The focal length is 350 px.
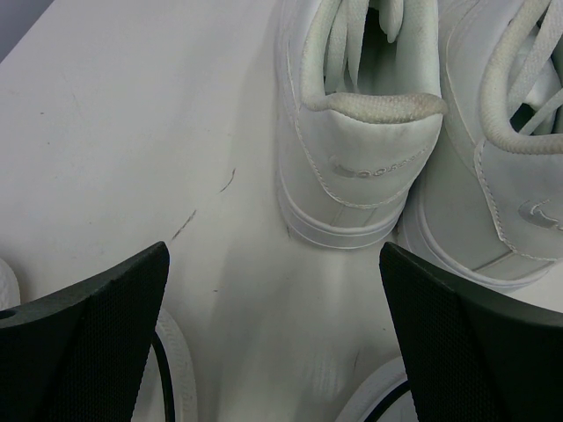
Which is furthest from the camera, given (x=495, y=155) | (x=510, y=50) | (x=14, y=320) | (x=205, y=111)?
(x=205, y=111)

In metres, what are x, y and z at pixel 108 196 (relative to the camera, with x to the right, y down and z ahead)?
(-0.113, -0.011, 0.224)

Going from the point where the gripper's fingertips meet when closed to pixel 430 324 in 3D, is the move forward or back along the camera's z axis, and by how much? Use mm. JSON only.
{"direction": "back", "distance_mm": 46}

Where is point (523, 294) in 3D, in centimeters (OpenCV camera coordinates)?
(13.7, 4.6, 19.3)

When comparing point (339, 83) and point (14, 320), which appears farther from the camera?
point (339, 83)

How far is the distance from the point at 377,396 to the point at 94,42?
0.334 m

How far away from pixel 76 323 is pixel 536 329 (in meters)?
0.097

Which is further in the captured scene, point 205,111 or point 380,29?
point 205,111

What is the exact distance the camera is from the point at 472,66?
148 millimetres

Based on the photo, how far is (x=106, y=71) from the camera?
0.900ft

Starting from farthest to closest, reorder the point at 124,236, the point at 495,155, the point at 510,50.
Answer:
the point at 124,236, the point at 510,50, the point at 495,155

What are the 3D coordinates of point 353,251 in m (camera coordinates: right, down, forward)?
(0.042, 0.023, 0.206)

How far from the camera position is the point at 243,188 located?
0.742ft

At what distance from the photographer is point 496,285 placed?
16.8cm

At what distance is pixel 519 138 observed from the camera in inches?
4.51

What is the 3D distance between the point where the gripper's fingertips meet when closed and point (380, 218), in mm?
56

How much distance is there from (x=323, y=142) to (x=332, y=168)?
12 mm

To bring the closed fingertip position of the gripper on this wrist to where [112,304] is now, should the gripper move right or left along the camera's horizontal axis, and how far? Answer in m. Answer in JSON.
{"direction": "left", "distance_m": 0.046}

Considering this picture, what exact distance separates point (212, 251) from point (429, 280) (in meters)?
0.135

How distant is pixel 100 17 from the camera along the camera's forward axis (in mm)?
304

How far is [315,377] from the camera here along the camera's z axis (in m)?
0.176

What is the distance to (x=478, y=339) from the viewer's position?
3.08 inches

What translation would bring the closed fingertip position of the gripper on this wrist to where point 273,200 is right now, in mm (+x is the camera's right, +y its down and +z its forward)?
(-3, -27, 73)

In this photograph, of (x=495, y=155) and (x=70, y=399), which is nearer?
(x=70, y=399)

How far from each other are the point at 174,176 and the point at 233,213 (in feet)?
0.163

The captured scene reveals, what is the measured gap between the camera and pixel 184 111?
10.07 inches

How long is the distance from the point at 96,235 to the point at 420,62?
203 millimetres
